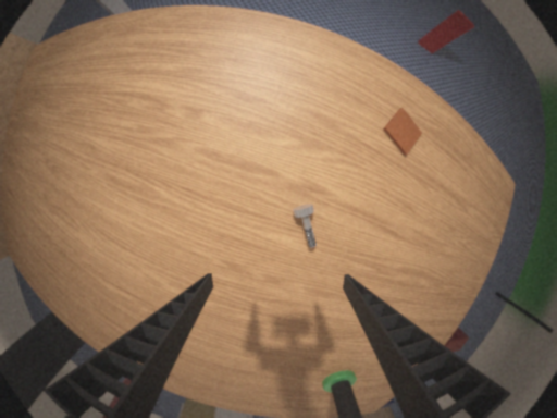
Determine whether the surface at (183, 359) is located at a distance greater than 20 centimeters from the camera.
yes
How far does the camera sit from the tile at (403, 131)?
about 26.5 centimeters
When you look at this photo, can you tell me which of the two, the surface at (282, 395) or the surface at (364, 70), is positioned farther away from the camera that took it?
the surface at (282, 395)
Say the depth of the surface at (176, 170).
about 27.5 centimeters
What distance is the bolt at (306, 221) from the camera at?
about 27.4 centimeters
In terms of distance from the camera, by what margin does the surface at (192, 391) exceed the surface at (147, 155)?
about 11.0 centimeters
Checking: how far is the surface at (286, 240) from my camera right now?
about 29.9 centimeters
